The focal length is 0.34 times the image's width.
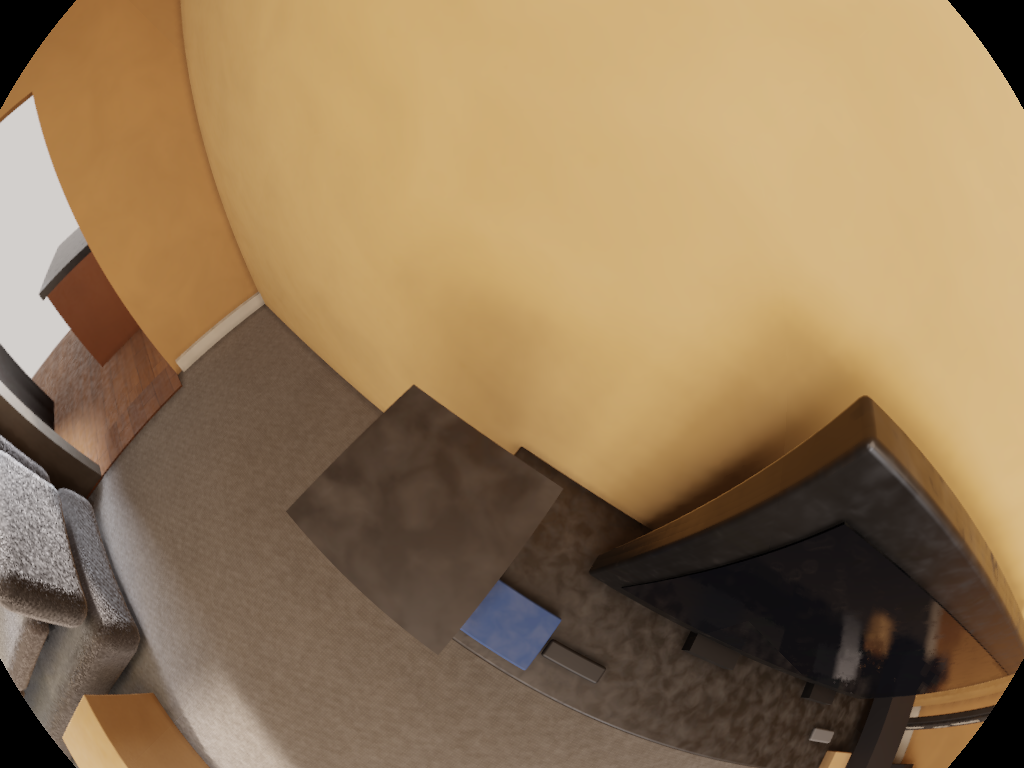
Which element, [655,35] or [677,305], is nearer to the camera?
[655,35]

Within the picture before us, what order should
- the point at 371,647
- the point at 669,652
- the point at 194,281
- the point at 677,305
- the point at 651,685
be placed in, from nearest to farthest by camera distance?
1. the point at 677,305
2. the point at 651,685
3. the point at 669,652
4. the point at 371,647
5. the point at 194,281

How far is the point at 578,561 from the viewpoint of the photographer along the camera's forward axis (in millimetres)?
771

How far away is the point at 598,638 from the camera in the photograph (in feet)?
2.161

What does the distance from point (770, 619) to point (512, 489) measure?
0.534 m

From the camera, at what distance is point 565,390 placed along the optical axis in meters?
0.666

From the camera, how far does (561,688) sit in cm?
58.1

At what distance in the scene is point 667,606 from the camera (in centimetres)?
57.9

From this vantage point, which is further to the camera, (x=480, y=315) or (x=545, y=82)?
(x=480, y=315)

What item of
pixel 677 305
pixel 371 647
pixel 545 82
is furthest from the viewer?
pixel 371 647

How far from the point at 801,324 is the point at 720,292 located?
0.110m

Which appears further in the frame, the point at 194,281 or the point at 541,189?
the point at 194,281

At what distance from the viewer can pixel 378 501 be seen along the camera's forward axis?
10.24 inches

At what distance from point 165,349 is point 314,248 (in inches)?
63.10

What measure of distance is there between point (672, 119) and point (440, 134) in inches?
13.16

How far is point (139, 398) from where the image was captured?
4.511 ft

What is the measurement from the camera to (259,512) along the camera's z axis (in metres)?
1.230

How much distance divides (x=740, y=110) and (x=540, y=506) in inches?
16.28

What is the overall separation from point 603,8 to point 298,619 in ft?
6.015

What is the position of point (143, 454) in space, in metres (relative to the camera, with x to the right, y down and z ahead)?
(-2.184, 0.418, 1.213)

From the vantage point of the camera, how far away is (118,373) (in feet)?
4.747

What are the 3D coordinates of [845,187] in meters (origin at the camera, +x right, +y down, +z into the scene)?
(0.318, -0.187, 0.185)

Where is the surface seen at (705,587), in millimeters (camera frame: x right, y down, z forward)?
(302, 317, 424)
